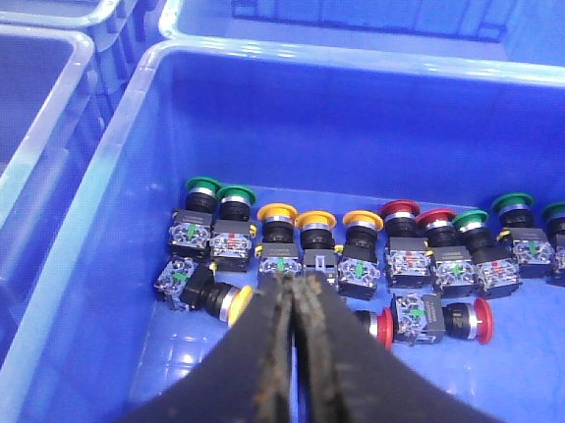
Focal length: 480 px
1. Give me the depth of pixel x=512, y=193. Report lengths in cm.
46.6 centimetres
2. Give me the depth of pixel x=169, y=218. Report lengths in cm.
43.2 centimetres
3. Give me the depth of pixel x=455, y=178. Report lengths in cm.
46.3 centimetres
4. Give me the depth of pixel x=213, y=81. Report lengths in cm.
39.3 centimetres
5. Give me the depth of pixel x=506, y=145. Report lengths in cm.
42.7 centimetres
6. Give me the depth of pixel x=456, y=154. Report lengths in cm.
43.9 centimetres
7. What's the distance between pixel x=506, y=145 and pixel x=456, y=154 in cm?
4.3 centimetres
